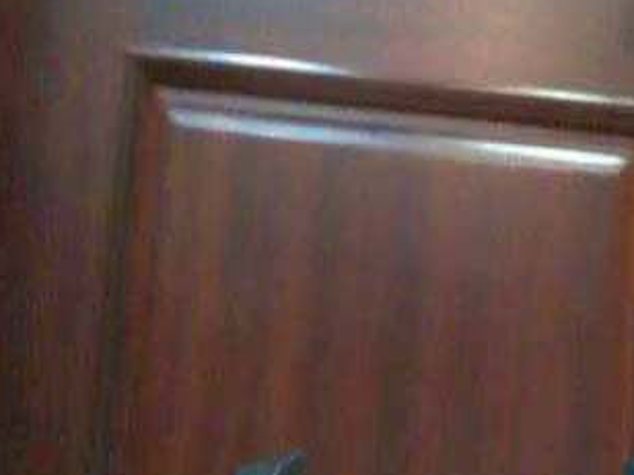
From where this photo was taken, how far away is the surface at 550,198 (inches)? Roughly is fine. Leave out the unit.
20
Tell me how far it is between the surface at 595,260 and the surface at 482,208. I need it in inches. Roughly is fine. Leave out the unit.
4
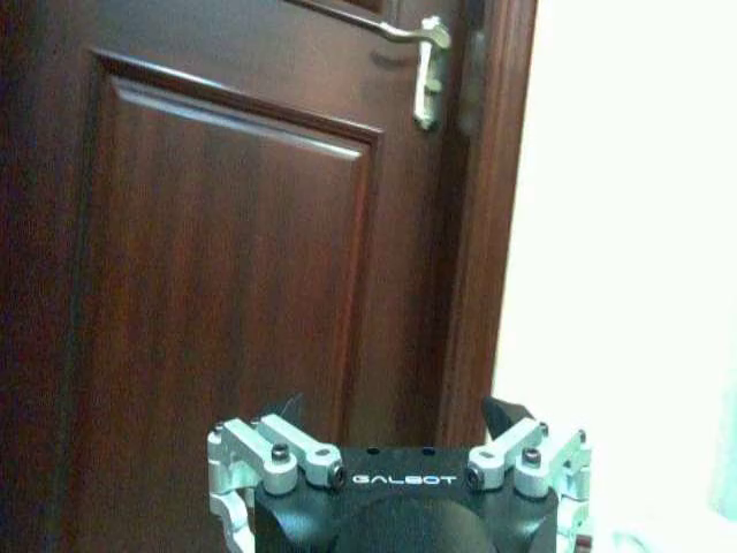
From where this photo was taken, how far away is the surface at 253,59 (inches)? Roughly is fine. Leave out the unit.
23
Tell me how far it is between the surface at 66,263 and the surface at 382,343. I need it in inches. Roughly is fine. Leave out the unit.
19
